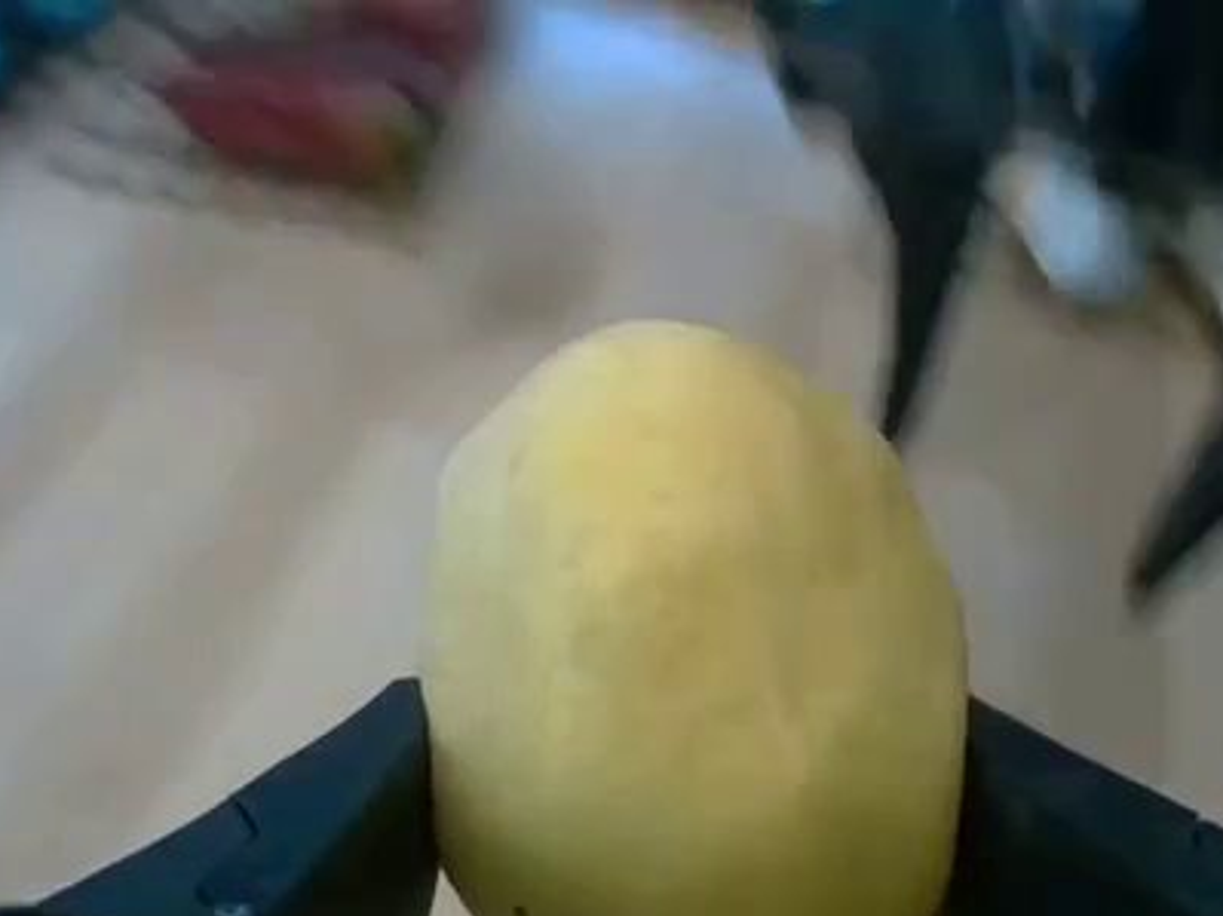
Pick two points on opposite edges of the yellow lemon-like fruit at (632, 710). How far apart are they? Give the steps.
True size: about 4.9 cm
Opposite edges: (430, 710), (963, 710)
Apparent size = 963 - 430 = 533 px
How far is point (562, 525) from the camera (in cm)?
8.8
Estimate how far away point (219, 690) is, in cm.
29.4
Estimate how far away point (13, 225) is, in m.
0.393
